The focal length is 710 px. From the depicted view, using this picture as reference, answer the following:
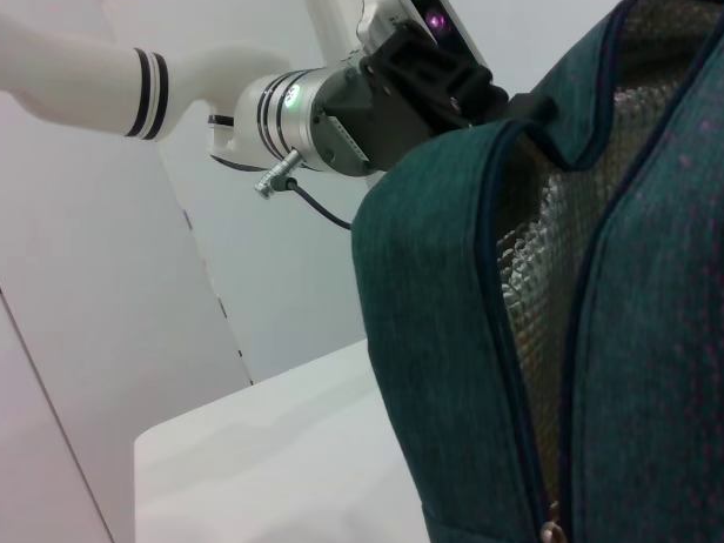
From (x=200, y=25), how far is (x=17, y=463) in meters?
0.909

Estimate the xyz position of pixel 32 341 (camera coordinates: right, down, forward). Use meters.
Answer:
(-0.630, 0.134, 1.382)

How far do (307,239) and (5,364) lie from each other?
24.57 inches

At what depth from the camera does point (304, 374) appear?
29.58 inches

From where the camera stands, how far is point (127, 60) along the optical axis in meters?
0.475

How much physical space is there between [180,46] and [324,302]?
1.864ft

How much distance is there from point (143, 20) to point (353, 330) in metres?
0.723

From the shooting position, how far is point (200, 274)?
57.34 inches

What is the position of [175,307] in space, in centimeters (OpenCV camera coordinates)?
(-38.0, 7.3, 146.1)

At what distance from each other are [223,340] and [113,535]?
44.4cm

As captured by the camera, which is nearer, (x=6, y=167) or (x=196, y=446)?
(x=196, y=446)

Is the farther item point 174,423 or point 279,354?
point 279,354

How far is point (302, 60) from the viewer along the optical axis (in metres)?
1.351

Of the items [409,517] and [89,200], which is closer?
[409,517]

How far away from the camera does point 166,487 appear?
56.0cm

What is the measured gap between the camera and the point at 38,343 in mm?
1385

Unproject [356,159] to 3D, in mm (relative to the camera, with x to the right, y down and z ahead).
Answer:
(-3, -60, 381)

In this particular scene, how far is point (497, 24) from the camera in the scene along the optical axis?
83.5cm

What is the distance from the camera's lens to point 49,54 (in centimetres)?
43.4

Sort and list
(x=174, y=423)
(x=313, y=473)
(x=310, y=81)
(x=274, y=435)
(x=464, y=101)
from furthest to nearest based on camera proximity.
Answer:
(x=174, y=423)
(x=274, y=435)
(x=313, y=473)
(x=310, y=81)
(x=464, y=101)

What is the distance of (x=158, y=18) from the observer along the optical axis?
1337 millimetres

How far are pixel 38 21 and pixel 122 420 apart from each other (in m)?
0.773

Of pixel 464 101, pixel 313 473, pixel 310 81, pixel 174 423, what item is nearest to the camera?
pixel 464 101
